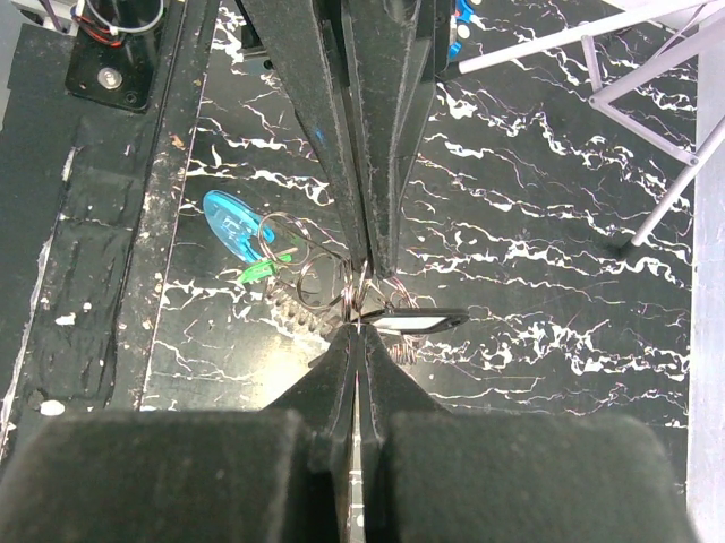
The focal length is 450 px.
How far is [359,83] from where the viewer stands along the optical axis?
0.382ft

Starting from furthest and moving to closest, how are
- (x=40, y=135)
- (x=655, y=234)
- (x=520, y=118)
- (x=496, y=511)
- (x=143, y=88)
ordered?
(x=655, y=234) > (x=520, y=118) > (x=143, y=88) > (x=40, y=135) > (x=496, y=511)

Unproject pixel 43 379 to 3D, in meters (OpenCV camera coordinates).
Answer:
(-0.277, 0.090, 0.381)

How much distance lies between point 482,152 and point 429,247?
0.14 meters

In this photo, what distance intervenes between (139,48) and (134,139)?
0.293 feet

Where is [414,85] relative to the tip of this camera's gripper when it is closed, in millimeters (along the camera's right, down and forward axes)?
(16, -76, -19)

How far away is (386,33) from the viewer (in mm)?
110

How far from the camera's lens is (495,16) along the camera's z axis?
57.5 centimetres

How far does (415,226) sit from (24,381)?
0.40 metres

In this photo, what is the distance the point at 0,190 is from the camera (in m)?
0.38

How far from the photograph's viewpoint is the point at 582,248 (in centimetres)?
58.6

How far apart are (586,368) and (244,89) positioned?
20.81 inches

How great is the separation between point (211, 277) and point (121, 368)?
0.11m

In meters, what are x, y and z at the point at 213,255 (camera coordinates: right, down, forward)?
(-0.146, -0.020, 0.434)

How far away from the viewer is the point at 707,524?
0.58 m

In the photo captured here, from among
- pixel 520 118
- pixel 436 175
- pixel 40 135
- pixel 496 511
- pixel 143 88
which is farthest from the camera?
pixel 520 118

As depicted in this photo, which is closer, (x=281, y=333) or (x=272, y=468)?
(x=272, y=468)

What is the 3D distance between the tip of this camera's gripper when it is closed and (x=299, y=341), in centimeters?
31.4

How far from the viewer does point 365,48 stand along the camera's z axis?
11.2 centimetres

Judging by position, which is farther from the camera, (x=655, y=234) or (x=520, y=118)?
(x=655, y=234)

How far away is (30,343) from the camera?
37.9cm

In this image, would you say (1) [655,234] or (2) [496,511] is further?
(1) [655,234]

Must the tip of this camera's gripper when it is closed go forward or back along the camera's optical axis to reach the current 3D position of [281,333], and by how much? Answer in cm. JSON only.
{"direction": "forward", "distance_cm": 29.9}

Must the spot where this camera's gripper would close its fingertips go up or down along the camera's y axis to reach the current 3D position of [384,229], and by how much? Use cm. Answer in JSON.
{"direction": "up", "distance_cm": 3.4}

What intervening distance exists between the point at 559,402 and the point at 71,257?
1.830 feet

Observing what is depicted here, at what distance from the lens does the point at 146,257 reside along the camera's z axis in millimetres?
421

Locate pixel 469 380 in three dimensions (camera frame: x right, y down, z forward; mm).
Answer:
(123, 121, 512)
